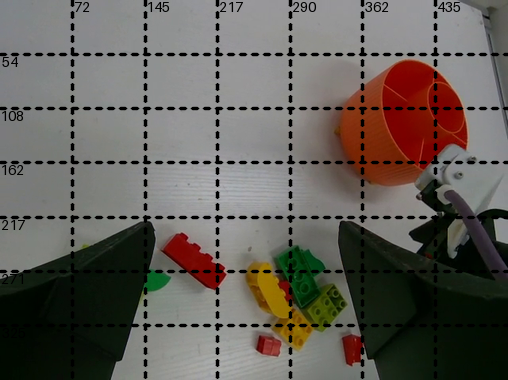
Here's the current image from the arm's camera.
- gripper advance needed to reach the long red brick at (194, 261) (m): 0.055
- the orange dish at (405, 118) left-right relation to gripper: right
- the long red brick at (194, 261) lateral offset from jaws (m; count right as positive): -0.052
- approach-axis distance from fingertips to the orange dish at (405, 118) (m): 0.216
